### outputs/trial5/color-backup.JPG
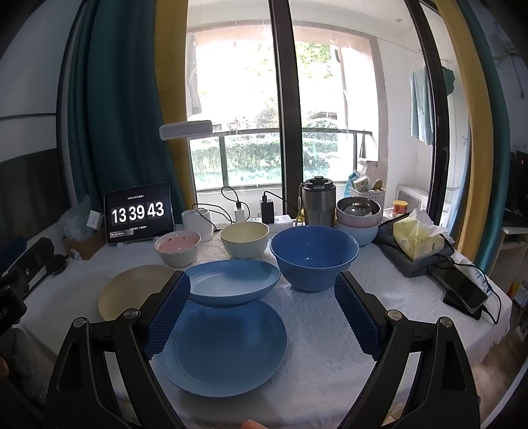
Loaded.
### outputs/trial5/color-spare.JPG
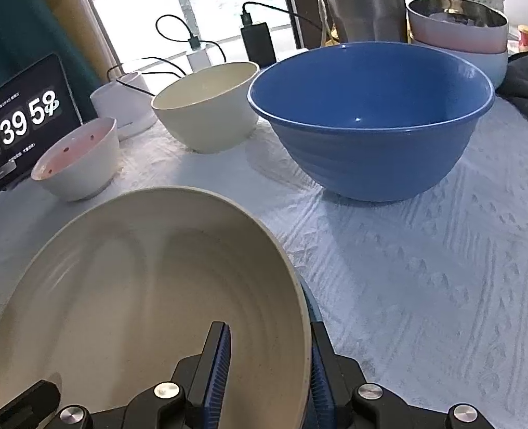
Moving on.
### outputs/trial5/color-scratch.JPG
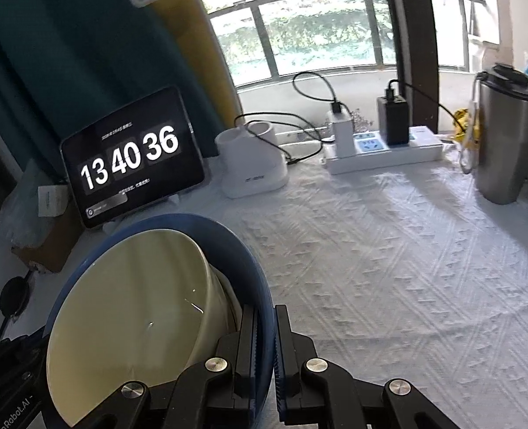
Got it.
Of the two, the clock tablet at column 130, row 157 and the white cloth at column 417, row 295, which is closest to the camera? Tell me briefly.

The closer one is the white cloth.

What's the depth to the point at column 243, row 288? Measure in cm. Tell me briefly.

12.4 centimetres.

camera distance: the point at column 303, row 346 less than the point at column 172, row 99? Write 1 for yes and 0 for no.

1

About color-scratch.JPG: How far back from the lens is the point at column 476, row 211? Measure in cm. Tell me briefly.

25.6 centimetres or so.

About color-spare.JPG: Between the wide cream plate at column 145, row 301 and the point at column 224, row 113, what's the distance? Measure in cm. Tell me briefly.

About 18.2 centimetres, straight-line.

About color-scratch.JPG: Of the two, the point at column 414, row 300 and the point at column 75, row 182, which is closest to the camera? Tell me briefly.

It looks like the point at column 414, row 300 is nearer.

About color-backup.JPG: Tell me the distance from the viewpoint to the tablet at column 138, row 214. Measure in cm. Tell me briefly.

56.4 centimetres.

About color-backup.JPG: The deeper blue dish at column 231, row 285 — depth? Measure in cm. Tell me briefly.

Close to 38.6 centimetres.

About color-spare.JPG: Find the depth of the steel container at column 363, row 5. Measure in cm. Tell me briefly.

Roughly 26.3 centimetres.

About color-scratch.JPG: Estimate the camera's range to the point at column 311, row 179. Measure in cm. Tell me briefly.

It's roughly 37.5 centimetres from the lens.

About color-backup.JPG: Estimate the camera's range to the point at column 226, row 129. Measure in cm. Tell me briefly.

About 192.3 centimetres from the camera.

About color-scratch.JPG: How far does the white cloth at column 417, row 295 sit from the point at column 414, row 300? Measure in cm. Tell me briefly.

Approximately 0.6 centimetres.

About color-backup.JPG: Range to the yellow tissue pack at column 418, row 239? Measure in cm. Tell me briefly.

The camera is 33.4 centimetres from the yellow tissue pack at column 418, row 239.

